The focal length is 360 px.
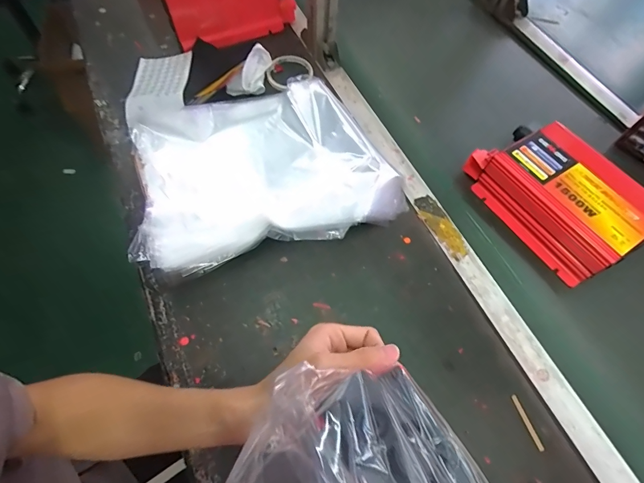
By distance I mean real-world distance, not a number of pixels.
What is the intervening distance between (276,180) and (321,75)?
261mm

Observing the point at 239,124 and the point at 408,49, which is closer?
the point at 239,124

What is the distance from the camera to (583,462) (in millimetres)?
398

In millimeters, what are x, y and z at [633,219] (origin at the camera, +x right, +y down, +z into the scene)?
(411, -30, 474)

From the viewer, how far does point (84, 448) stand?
0.974 ft

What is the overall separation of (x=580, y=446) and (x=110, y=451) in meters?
0.483

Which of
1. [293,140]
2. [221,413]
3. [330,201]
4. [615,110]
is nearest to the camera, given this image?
[221,413]

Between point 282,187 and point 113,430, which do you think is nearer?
point 113,430

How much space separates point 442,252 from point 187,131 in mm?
427

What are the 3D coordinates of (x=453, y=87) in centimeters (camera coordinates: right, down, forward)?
(32.5, -38.0, 88.8)

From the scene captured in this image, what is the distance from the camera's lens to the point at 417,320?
0.467 m

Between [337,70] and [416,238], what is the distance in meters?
0.377

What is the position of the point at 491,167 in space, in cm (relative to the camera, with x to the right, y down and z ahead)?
(25.5, -11.2, 54.0)

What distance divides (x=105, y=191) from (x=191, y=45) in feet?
3.706

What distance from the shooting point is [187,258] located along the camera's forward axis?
455mm

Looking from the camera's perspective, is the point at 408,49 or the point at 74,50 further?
the point at 74,50

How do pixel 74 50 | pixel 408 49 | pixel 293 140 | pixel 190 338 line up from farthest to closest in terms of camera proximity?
pixel 74 50, pixel 408 49, pixel 293 140, pixel 190 338

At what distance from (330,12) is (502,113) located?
1.724 ft

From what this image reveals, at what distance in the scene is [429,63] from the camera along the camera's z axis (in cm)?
85.2

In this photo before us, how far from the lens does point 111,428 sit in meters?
0.291

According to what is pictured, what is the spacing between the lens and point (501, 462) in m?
0.406

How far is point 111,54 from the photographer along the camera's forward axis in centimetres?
72.1

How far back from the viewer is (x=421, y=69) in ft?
2.818
